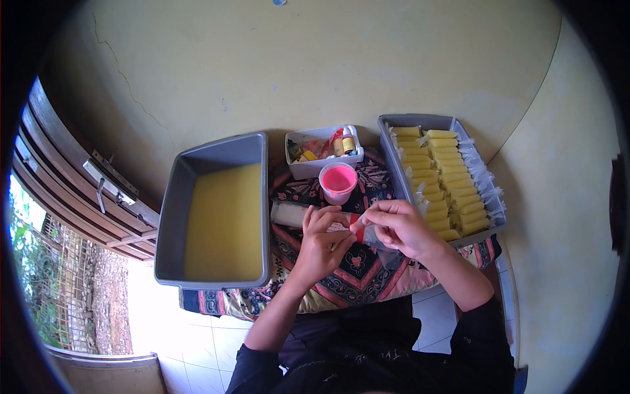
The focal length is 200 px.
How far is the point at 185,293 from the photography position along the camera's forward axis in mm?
425

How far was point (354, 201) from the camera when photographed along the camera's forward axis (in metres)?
0.527

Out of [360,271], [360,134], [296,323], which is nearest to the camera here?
[360,271]

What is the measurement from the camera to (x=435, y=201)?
0.462 meters

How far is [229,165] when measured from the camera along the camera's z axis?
1.844 feet

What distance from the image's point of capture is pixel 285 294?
1.054 ft

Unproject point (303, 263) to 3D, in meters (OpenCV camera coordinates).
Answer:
(-0.024, 0.095, 0.316)

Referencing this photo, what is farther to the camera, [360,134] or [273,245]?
[360,134]

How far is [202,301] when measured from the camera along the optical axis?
0.419 m

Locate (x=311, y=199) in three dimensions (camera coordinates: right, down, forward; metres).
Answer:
(-0.017, -0.013, 0.537)

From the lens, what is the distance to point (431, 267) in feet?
0.927

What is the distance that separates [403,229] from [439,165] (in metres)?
0.356

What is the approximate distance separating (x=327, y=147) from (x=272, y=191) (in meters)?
0.212

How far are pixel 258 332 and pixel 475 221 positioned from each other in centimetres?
58.0

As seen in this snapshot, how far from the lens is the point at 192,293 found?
0.427 metres

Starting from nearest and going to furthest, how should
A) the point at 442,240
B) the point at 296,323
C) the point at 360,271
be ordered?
the point at 442,240 < the point at 360,271 < the point at 296,323

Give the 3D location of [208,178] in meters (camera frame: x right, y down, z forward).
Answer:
(-0.347, -0.082, 0.570)

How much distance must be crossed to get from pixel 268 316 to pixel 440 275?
31.6cm

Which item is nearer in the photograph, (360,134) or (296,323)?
(296,323)

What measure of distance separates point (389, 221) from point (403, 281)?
0.241 m

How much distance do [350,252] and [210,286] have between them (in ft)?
1.074

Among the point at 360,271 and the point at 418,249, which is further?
the point at 360,271

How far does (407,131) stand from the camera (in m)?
0.528
